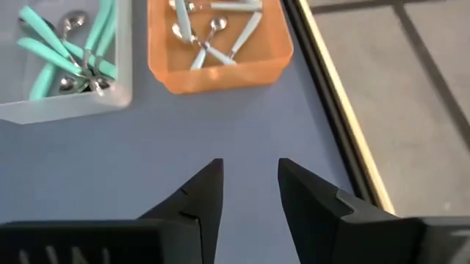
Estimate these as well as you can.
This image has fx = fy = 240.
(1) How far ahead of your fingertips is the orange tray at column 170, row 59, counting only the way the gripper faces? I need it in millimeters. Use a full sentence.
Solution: Moving straight along its axis, the tool tip reaches the level of the orange tray at column 170, row 59 after 298 millimeters.
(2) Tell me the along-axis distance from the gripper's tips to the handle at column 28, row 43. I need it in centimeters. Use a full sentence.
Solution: For the fingertips to be even with the handle at column 28, row 43, the arm must advance 28.0 centimeters.
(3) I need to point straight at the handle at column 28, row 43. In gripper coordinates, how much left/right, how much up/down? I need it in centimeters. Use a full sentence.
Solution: In the gripper's frame, pointing the fingers straight at the handle at column 28, row 43 calls for a shift of 31.9 centimeters left and 5.6 centimeters up.
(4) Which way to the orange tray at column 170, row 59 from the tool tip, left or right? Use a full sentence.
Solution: Relative to the end effector, the orange tray at column 170, row 59 falls on the left.
